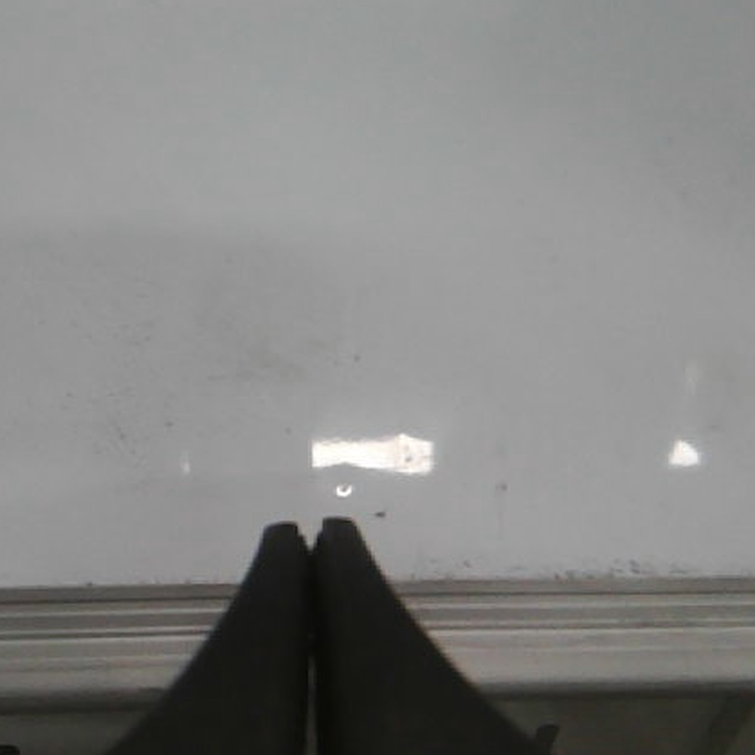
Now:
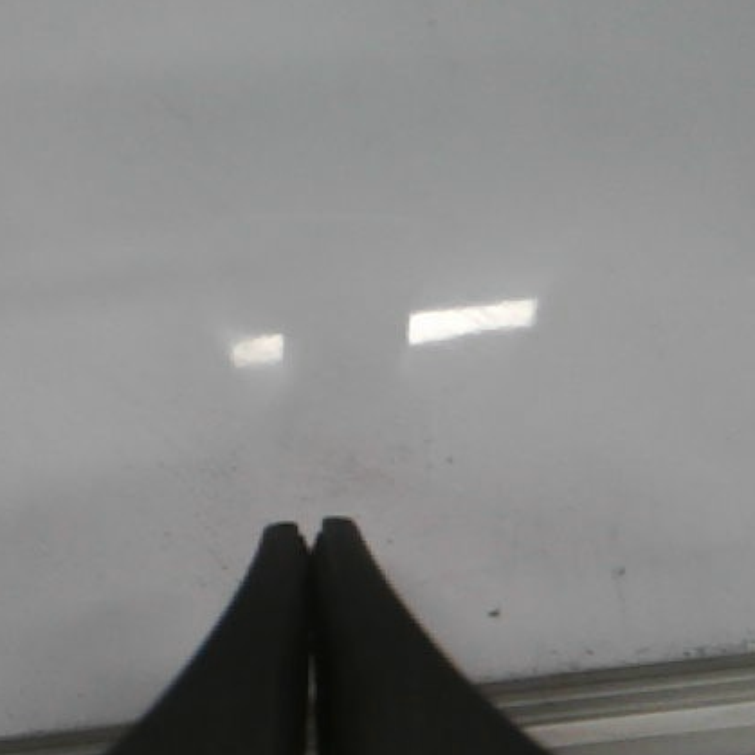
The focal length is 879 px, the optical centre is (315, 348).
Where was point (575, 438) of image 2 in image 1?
[476, 357]
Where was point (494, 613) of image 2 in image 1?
[380, 514]
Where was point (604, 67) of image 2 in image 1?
[538, 27]
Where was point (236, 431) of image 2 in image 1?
[156, 302]
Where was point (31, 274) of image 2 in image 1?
out of view
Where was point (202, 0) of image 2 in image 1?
out of view
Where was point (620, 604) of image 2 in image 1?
[500, 520]
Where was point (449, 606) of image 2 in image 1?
[338, 501]
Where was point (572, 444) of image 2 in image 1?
[472, 361]
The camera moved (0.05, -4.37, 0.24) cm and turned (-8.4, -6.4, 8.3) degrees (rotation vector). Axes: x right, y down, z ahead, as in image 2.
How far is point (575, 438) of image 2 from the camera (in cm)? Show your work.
Match in image 1: (476, 357)
Lens distortion: small
Without the rotation = (476, 357) rotated by (8.4, 6.4, -8.3) degrees = (572, 194)
Parallax in y = 194 - 438 = -244 px
Pixels from centre = 194 - 348 = -154 px
Depth = (focal length * move down - pixels from centre * move ahead) / parallax = (879 * (-4.37) - (-154) * 0.24) / (-244) = (-3841.23 - (-36.96)) / (-244) = -3804.27 / (-244) = 15.6 cm
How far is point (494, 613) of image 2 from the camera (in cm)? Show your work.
Match in image 1: (380, 514)
Lens distortion: small
Without the rotation = (380, 514) rotated by (8.4, 6.4, -8.3) degrees = (492, 367)
Parallax in y = 367 - 613 = -246 px
Pixels from centre = 367 - 348 = 19 px
Depth = (focal length * move down - pixels from centre * move ahead) / parallax = (879 * (-4.37) - 19 * 0.24) / (-246) = (-3841.23 - 4.56) / (-246) = -3845.79 / (-246) = 15.6 cm
